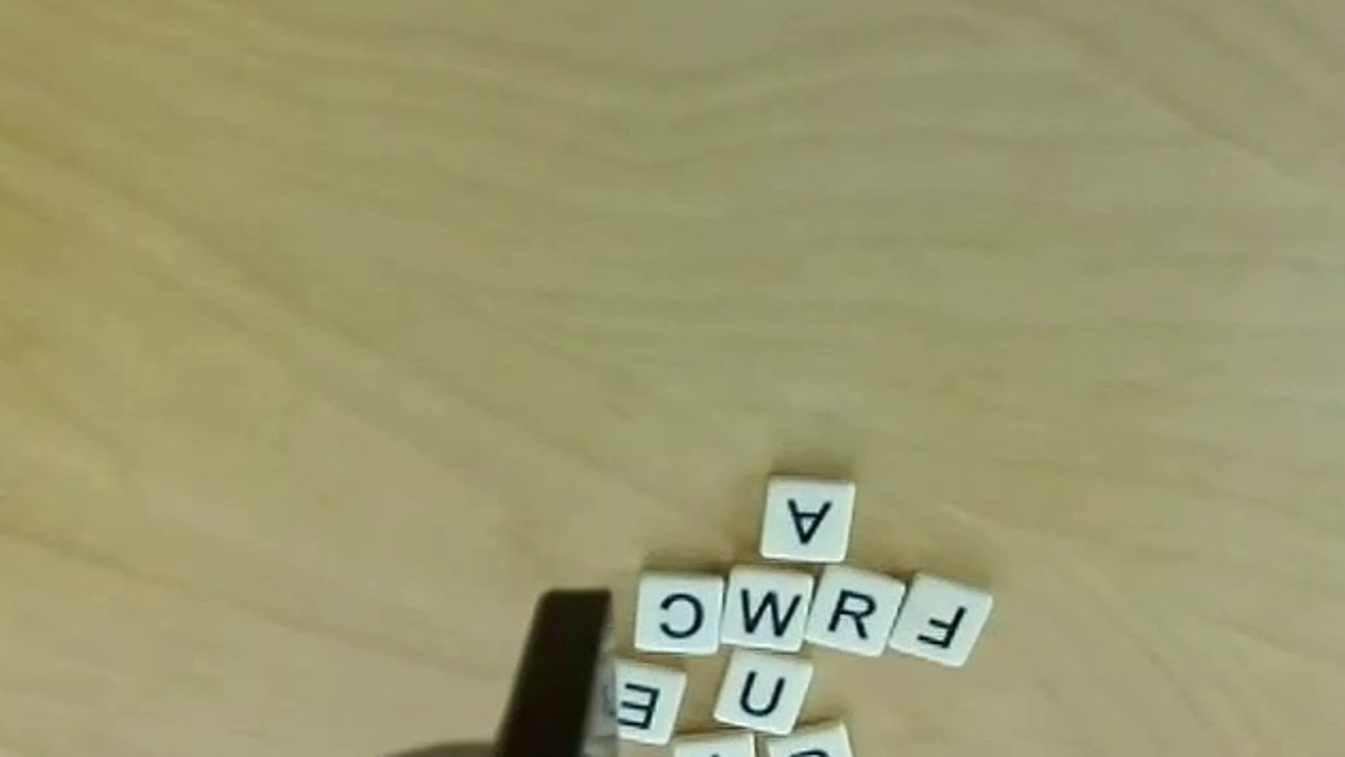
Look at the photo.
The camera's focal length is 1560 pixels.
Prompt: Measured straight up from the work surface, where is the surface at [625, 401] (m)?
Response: 0.00

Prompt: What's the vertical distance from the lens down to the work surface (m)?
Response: 0.31

